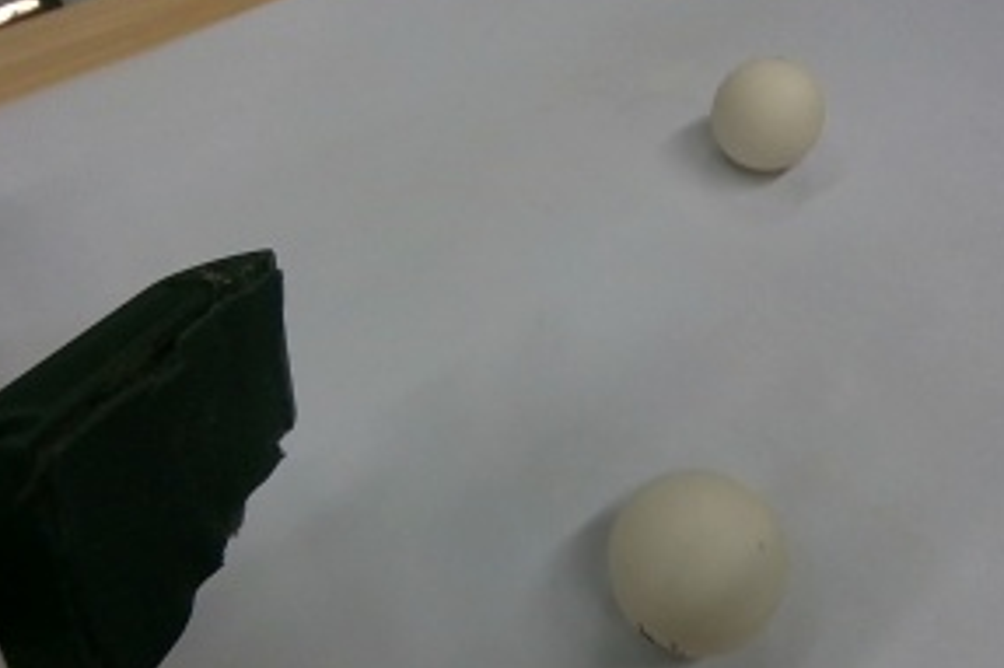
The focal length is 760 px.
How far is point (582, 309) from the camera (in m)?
0.24
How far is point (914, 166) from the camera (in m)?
0.29
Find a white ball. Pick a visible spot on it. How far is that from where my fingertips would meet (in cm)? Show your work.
Where the fingertips would meet: pixel (655, 306), depth ~ 11.4 cm
White ball: pixel (697, 550), depth ~ 15.8 cm
Ahead = object depth - fingertip depth = 15.8 - 11.4 = 4.4 cm
Right of the fingertips ~ 1.3 cm
Down from the fingertips ~ 5.4 cm
Straight-line distance = sqrt(ahead**2 + right**2 + down**2) = sqrt(4.4**2 + 1.3**2 + 5.4**2) = 7.1 cm
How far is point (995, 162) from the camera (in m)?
0.29
